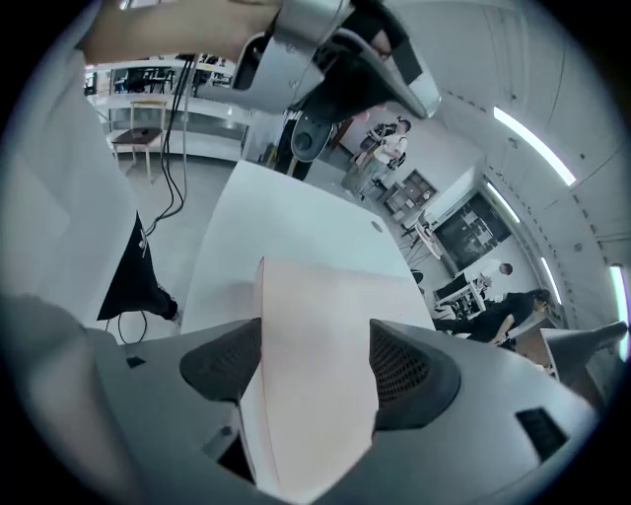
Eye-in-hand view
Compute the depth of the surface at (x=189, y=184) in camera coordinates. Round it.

Approximately 4 feet.

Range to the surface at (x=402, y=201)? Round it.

Approximately 11 feet.

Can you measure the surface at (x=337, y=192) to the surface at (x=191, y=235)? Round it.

Approximately 8 feet.

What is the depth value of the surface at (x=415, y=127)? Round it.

Approximately 9 feet.

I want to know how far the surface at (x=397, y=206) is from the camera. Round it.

Approximately 12 feet.

